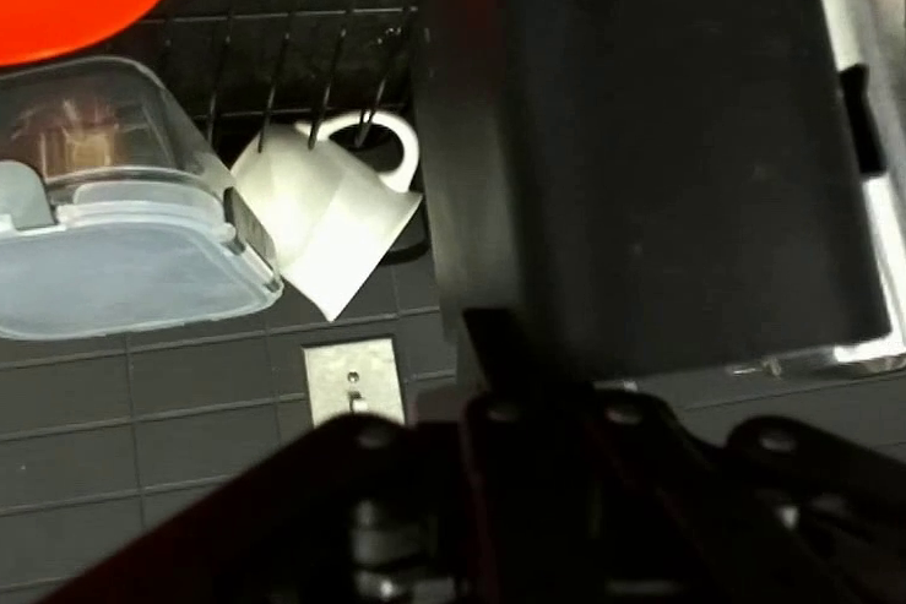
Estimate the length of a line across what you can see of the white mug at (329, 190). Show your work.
Physical size ≈ 9.5 cm
Edges: (260, 135), (394, 242)
Apparent size = √((394 - 260)² + (242 - 135)²) = 171 px
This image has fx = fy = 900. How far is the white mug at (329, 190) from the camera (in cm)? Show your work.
Distance from the camera = focal length · physical size / apparent size = 900 · 9.5 / 171 = 50.0 cm
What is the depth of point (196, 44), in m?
0.424
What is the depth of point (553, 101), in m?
0.127
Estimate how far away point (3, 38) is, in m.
0.306
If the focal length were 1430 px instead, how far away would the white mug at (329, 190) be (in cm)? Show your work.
Distance from the camera = focal length · physical size / apparent size = 1430 · 9.5 / 171 = 79.4 cm
